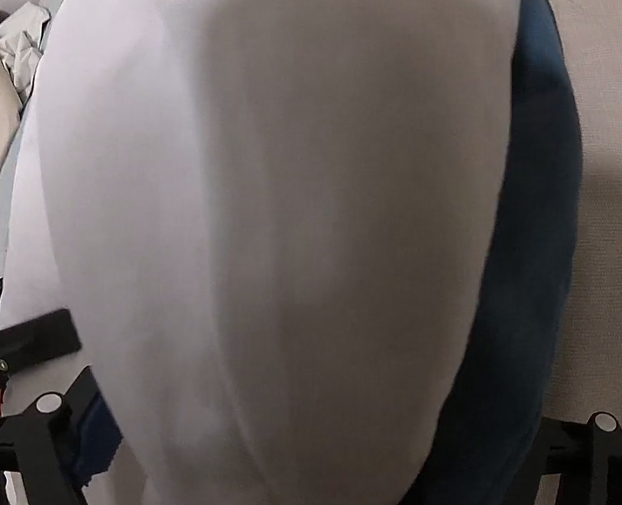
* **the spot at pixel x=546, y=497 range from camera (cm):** 9
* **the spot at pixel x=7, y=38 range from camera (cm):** 55
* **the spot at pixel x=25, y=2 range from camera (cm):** 66
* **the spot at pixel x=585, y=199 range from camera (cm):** 10
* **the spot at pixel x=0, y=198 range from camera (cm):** 60
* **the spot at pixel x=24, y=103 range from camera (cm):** 60
